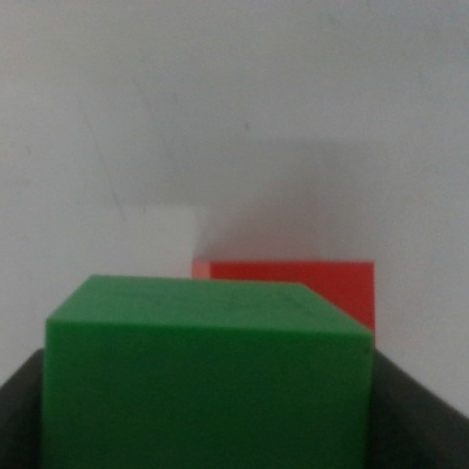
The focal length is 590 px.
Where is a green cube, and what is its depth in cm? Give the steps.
Position in the image: (207, 371)
Edges: (44, 372), (370, 372)
Apparent span = 370 - 44 = 326 px
Actual span ≈ 5.3 cm
Distance from the camera = focal length * actual span / apparent span = 590 * 5.3 / 326 = 9.6 cm
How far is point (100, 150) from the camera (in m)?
0.22
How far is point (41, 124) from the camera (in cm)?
22.2
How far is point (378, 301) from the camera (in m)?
0.23
